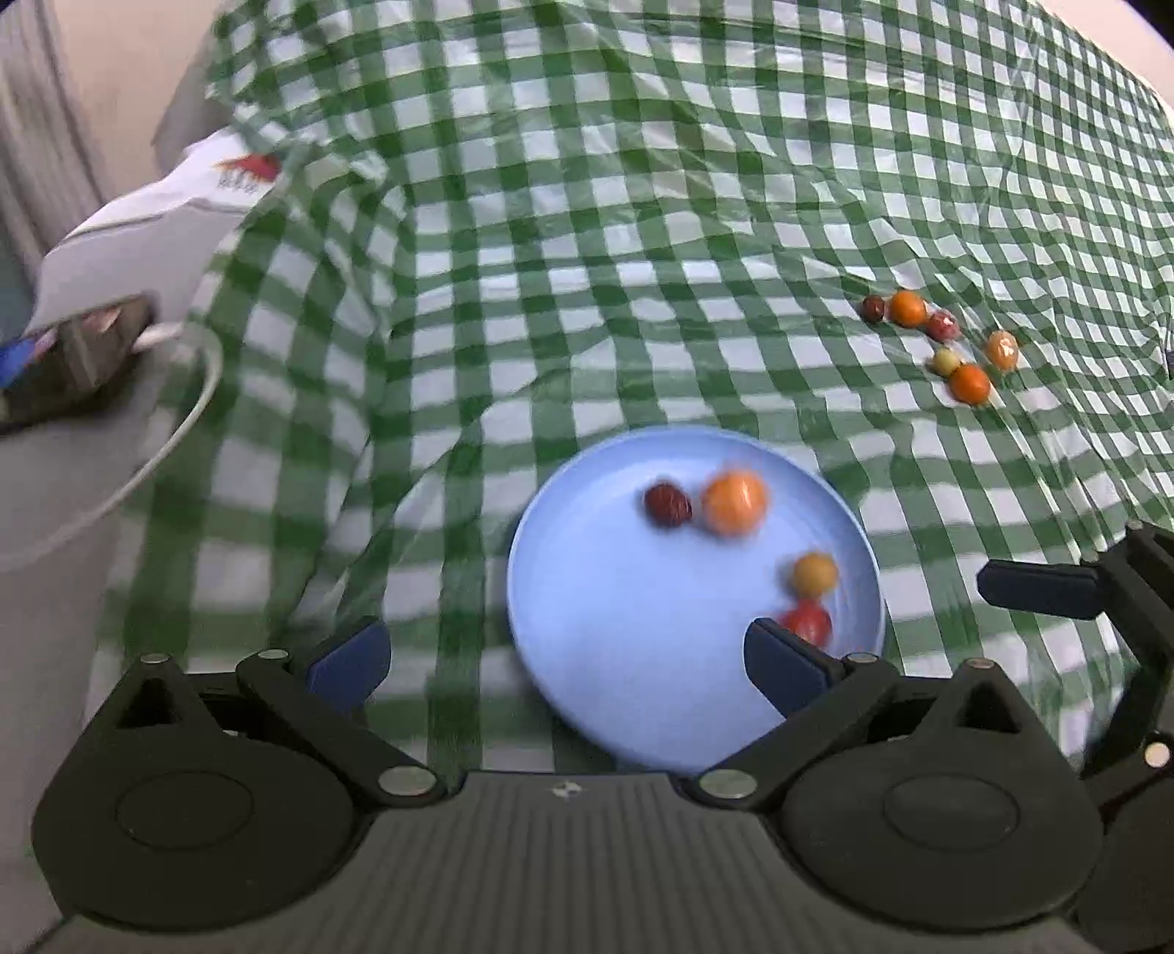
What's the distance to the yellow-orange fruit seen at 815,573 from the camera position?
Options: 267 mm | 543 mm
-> 267 mm
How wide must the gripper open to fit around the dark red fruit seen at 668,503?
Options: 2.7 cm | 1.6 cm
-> 2.7 cm
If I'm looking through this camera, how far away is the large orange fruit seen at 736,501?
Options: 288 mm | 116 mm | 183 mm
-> 288 mm
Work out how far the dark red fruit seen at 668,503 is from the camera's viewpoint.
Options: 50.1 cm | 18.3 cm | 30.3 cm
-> 30.3 cm
